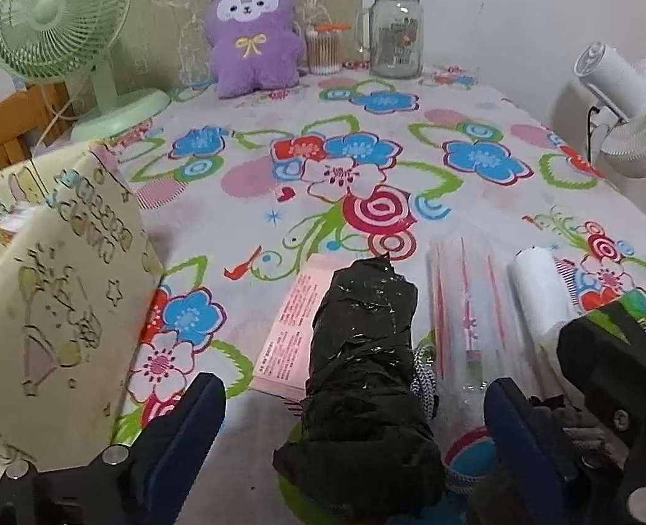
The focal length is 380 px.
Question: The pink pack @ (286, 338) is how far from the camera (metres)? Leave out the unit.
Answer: 0.178

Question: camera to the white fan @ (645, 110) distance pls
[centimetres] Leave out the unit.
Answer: 47.5

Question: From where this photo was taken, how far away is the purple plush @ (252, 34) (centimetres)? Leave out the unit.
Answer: 45.2

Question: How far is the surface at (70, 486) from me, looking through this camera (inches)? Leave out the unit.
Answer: 2.3

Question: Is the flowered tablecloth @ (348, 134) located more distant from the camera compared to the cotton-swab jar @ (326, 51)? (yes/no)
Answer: no

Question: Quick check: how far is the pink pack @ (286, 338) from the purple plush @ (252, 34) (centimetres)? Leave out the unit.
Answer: 45.3

